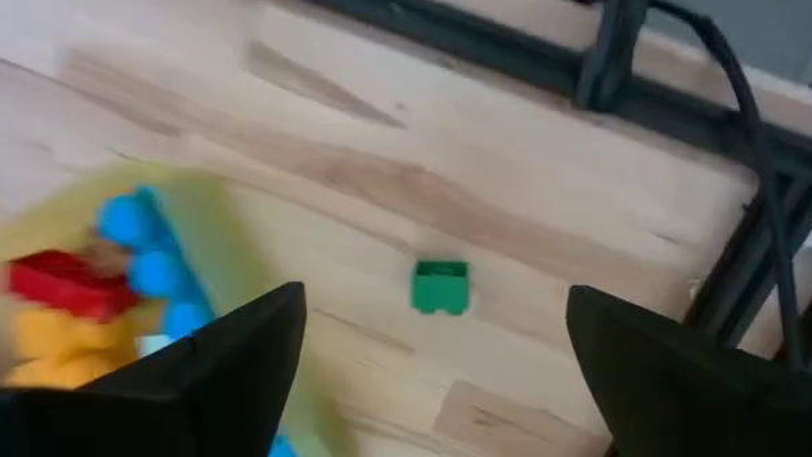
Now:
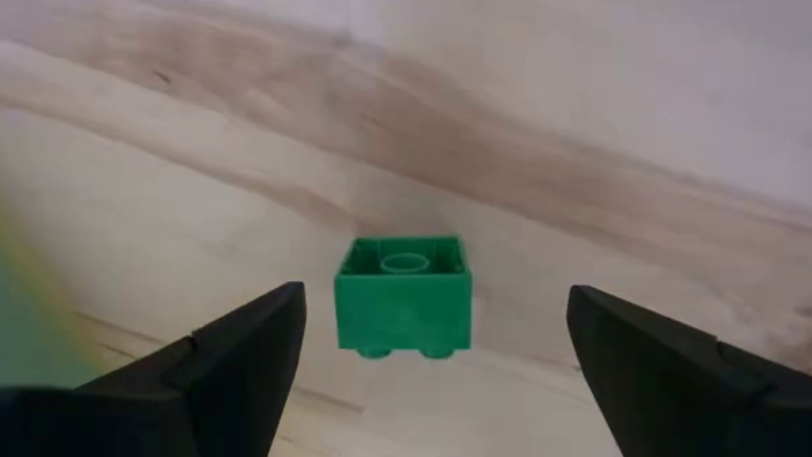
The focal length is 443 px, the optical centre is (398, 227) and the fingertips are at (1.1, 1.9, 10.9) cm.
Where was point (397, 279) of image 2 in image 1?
[436, 278]
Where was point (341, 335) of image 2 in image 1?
[412, 301]
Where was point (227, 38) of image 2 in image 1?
[364, 165]
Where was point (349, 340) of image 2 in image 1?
[416, 303]
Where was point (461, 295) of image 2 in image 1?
[463, 286]
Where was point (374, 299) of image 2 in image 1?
[426, 286]
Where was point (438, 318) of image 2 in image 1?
[454, 296]
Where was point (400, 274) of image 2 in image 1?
[438, 276]
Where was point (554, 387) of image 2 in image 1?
[519, 341]
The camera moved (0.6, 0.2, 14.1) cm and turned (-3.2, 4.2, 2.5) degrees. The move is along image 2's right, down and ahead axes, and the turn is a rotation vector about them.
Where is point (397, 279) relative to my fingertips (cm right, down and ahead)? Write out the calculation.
In image 1: (436, 278)
Lens distortion: small
With the camera's turn undone = (436, 278) rotated by (3.2, -4.2, -2.5) degrees = (405, 252)
Shift in y = 252 - 279 = -27 px
Pixels from centre = 252 - 227 = 25 px
Depth = (focal length * move down - pixels from centre * move ahead) / shift = (443 * 0.2 - 25 * 14.1) / (-27) = (88.6 - 352.5) / (-27) = -263.9 / (-27) = 9.8 cm
Right of the camera = (x - centre x) * depth / focal length = (397 - 398) * 9.8 / 443 = 0.0 cm
Down from the camera = (y - centre y) * depth / focal length = (279 - 227) * 9.8 / 443 = 1.2 cm
From the fingertips = (right, down, depth) - fingertips = (0.0, 1.2, 9.8) - (1.1, 1.9, 10.9) = (-1.1, -0.7, -1.1) cm
Is that point where the fingertips would close? maybe
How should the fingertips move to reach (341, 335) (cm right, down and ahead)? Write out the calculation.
In image 1: (412, 301)
Lens distortion: small
With the camera's turn undone = (412, 301) rotated by (3.2, -4.2, -2.5) degrees = (382, 276)
Shift in y = 276 - 335 = -59 px
Pixels from centre = 276 - 227 = 49 px
Depth = (focal length * move down - pixels from centre * move ahead) / shift = (443 * 0.2 - 49 * 14.1) / (-59) = (88.6 - 690.9) / (-59) = -602.3 / (-59) = 10.2 cm
Right of the camera = (x - centre x) * depth / focal length = (341 - 398) * 10.2 / 443 = -1.3 cm
Down from the camera = (y - centre y) * depth / focal length = (335 - 227) * 10.2 / 443 = 2.5 cm
From the fingertips = (right, down, depth) - fingertips = (-1.3, 2.5, 10.2) - (1.1, 1.9, 10.9) = (-2.4, 0.6, -0.7) cm
Is that point where the fingertips would close? maybe
